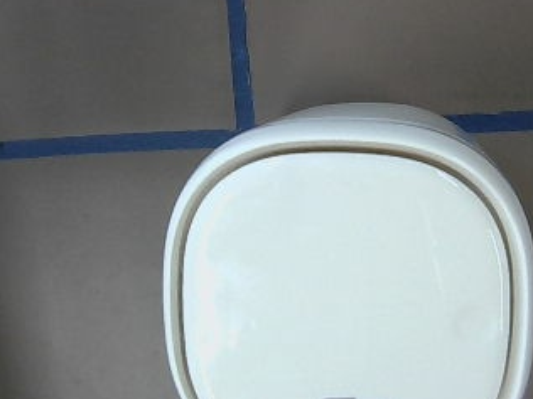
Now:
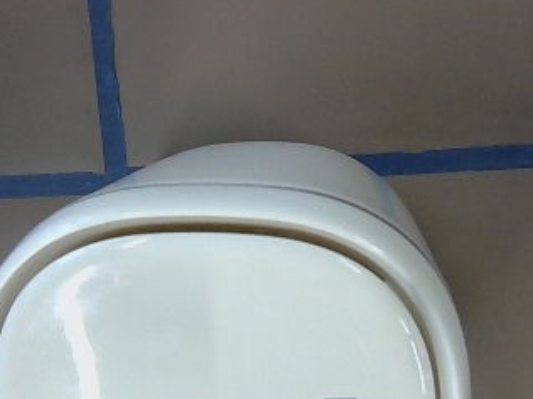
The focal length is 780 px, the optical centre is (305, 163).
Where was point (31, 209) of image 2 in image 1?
[178, 158]
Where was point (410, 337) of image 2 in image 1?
[492, 230]
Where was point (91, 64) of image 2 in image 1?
[228, 41]
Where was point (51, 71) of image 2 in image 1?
[195, 47]
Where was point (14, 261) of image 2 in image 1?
[197, 177]
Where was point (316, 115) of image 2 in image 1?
[410, 82]
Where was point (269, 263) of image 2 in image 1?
[388, 173]
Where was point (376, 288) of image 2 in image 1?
[467, 193]
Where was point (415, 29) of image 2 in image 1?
[494, 11]
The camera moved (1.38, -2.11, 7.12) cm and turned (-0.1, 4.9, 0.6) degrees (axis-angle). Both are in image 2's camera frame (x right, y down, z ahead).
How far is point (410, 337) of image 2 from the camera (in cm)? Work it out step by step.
Same point in image 1: (492, 230)
Lens distortion: small
With the camera's turn undone = (492, 230) rotated by (0.1, -4.9, -0.6) degrees = (423, 226)
Parallax in y = 226 - 337 = -111 px
Pixels from centre = 226 - 163 = 63 px
Depth = (focal length * move down - pixels from centre * move ahead) / parallax = (780 * (-2.11) - 63 * 7.12) / (-111) = (-1645.8 - 448.56) / (-111) = -2094.36 / (-111) = 18.9 cm
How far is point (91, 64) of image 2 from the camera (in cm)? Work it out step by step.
Same point in image 1: (228, 41)
Lens distortion: small
With the camera's turn undone = (228, 41) rotated by (0.1, -4.9, -0.6) degrees = (159, 39)
Parallax in x = 159 - 91 = 68 px
Pixels from centre = 159 - 305 = -146 px
Depth = (focal length * move right - pixels from centre * move ahead) / parallax = (780 * 1.38 - (-146) * 7.12) / 68 = (1076.4 - (-1039.52)) / 68 = 2115.92 / 68 = 31.1 cm
